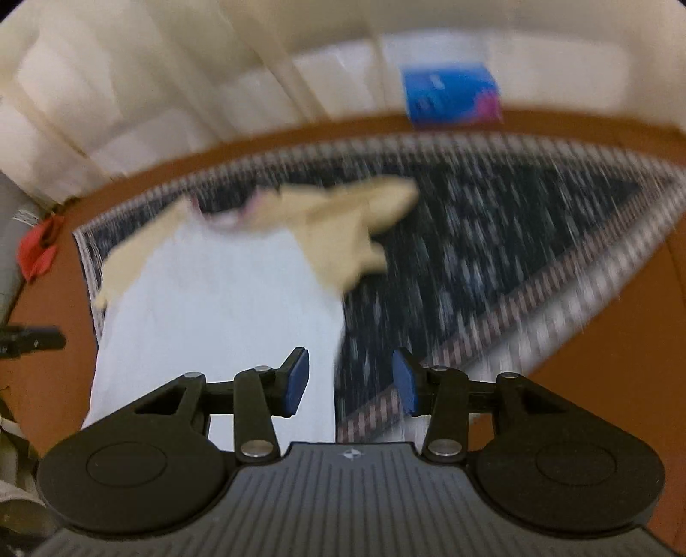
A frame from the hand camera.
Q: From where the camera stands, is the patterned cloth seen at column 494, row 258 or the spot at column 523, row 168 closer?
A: The patterned cloth seen at column 494, row 258
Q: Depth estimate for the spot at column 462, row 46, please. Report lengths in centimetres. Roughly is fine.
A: 36 cm
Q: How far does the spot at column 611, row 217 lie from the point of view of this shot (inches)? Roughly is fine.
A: 10 in
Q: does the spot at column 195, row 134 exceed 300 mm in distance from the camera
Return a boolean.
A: True
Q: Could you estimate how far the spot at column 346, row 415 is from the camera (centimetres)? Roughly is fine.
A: 24 cm
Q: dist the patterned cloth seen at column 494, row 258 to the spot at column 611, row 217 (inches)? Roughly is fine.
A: 6 in
